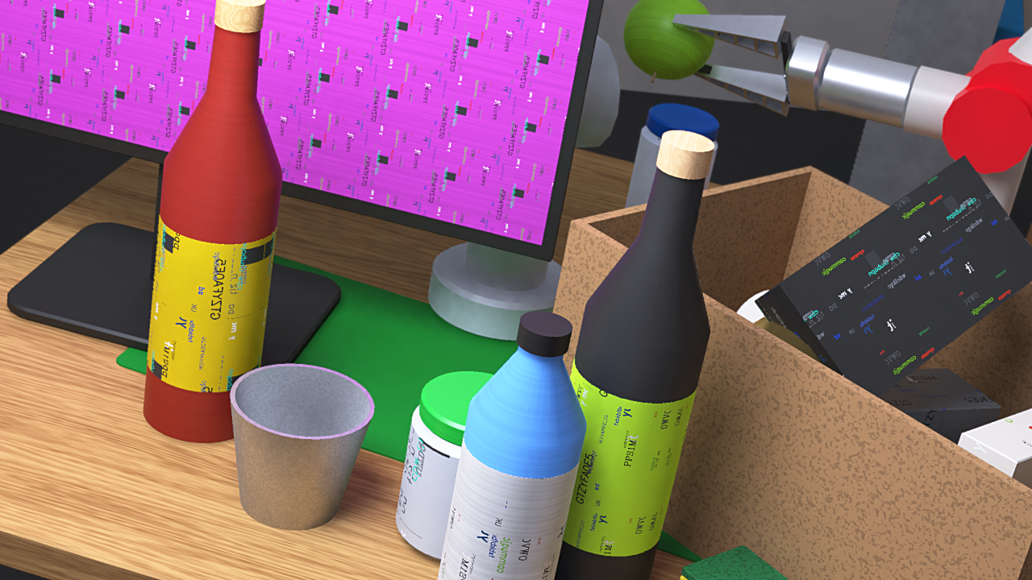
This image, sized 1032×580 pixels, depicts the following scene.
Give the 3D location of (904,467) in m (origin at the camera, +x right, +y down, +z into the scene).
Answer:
(0.226, 0.103, 1.021)

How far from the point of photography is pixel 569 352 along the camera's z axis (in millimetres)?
1215

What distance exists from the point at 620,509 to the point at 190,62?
46.5cm

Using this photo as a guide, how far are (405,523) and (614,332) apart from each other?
20.1 cm

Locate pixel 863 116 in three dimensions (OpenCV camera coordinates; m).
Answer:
(0.307, -0.154, 1.553)

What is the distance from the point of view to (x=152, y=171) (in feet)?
5.11

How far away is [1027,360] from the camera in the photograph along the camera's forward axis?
1.24 m

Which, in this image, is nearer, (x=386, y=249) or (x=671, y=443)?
(x=671, y=443)

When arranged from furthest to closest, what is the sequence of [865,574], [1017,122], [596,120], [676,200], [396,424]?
[1017,122], [596,120], [396,424], [865,574], [676,200]

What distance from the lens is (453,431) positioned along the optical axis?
3.495ft

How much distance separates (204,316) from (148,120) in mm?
217

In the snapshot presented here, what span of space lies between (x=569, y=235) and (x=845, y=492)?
265 millimetres

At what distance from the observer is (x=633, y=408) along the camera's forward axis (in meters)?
1.03

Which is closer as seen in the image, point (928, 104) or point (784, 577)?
point (784, 577)

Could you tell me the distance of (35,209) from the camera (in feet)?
10.61

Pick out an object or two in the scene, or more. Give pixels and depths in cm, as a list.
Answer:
- monitor (337, 120): 125.3 cm
- cup (294, 464): 107.7 cm

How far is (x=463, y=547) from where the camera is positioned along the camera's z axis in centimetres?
102.2

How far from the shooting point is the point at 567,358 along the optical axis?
121.8cm
